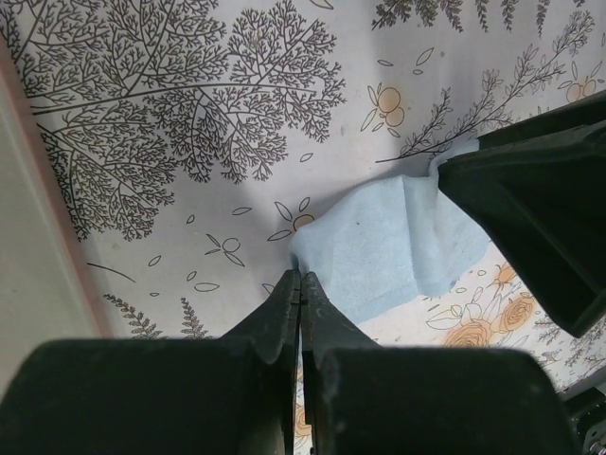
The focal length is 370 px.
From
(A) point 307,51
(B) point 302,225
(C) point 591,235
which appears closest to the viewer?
(C) point 591,235

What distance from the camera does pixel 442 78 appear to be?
153 mm

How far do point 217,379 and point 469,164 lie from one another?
0.134 meters

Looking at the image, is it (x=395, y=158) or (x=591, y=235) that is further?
(x=395, y=158)

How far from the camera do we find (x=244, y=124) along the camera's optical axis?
133mm

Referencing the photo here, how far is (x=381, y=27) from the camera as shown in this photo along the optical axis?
0.136 meters

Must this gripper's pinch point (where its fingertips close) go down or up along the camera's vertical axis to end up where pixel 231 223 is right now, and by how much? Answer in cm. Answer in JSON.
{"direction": "up", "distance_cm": 2.2}

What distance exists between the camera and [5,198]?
0.116 metres

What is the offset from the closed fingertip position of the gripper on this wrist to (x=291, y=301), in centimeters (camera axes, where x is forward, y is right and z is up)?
(-4.1, -0.2, -0.1)

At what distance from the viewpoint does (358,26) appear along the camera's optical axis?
0.133m

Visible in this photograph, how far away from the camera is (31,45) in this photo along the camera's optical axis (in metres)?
0.105

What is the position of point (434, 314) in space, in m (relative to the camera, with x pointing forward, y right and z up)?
(0.209, 0.074, -0.047)

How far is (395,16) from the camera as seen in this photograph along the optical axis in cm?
13.7

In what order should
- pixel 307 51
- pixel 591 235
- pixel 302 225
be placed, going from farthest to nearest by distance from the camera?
pixel 302 225 > pixel 307 51 > pixel 591 235

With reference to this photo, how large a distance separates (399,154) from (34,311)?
155 mm

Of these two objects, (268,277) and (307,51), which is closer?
(307,51)

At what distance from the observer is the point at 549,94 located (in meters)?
0.176

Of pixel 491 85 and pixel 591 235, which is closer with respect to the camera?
pixel 591 235

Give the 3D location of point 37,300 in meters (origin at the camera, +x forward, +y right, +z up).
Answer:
(0.132, -0.096, -0.025)

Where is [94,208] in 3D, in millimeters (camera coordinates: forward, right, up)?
(127, -73, 8)

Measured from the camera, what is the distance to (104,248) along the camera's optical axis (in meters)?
0.133

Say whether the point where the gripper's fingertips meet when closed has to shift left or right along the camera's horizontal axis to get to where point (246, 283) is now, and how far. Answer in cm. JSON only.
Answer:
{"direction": "left", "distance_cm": 2.3}

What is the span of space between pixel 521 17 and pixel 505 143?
54 mm

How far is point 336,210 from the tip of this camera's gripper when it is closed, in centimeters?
3.3

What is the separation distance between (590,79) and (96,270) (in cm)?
24.1

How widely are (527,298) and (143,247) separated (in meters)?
0.228

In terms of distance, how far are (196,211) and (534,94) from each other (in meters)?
0.164
